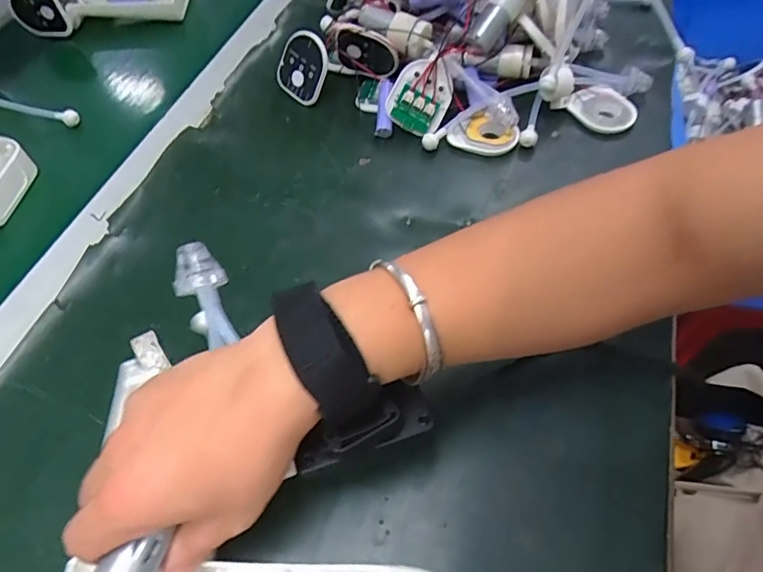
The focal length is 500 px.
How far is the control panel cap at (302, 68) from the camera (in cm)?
45.4
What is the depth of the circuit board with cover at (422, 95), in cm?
42.4
